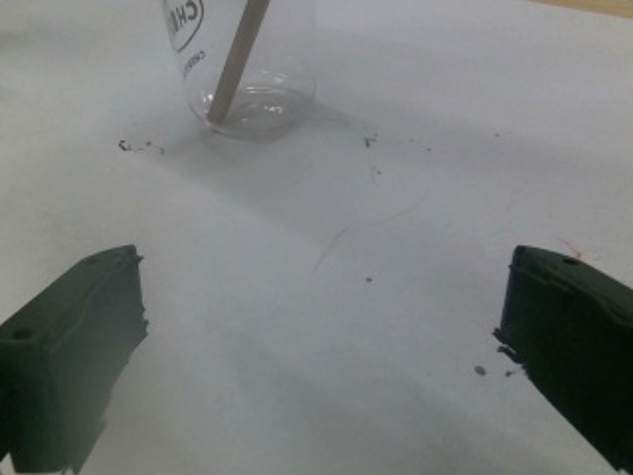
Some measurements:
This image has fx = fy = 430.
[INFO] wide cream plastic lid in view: no
[INFO] thin wooden stick pixel: x=236, y=62
[INFO] which nearer the white table @ x=475, y=127 or pixel x=428, y=68: the white table @ x=475, y=127
[INFO] pixel x=612, y=94 z distance from camera: 10.4 inches
[INFO] pixel x=527, y=131 depth estimate: 9.4 inches
